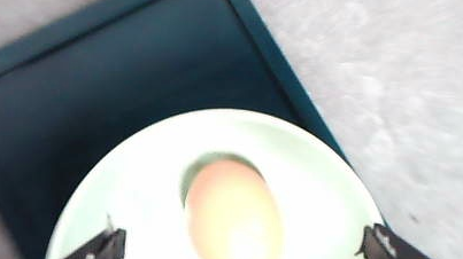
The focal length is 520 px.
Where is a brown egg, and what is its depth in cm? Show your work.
Pixel: (236, 228)
Opposite edges: (192, 239), (276, 207)
Apparent span = √((276 − 192)² + (239 − 207)²) = 90 px
True span ≈ 4.3 cm
Distance from the camera = focal length × true span / apparent span = 520 × 4.3 / 90 = 24.8 cm
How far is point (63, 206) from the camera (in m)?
0.262
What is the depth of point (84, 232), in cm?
21.7
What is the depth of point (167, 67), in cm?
28.0
